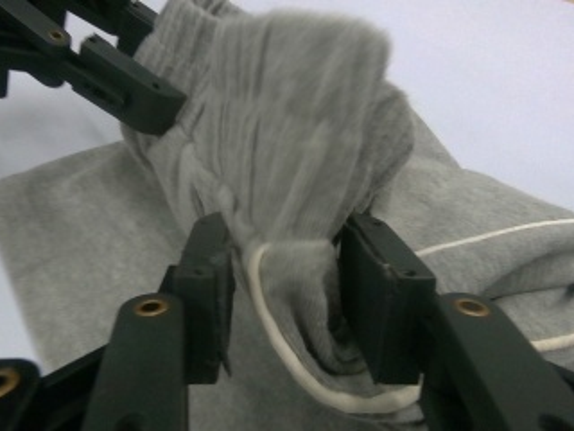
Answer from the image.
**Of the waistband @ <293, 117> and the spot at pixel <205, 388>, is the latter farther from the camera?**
yes

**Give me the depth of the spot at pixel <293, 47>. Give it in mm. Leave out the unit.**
91

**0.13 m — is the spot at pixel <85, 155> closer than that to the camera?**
no

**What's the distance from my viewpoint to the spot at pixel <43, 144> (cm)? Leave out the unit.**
23.2

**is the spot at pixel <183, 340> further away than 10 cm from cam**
no

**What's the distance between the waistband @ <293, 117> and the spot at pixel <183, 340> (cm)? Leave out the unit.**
5.6

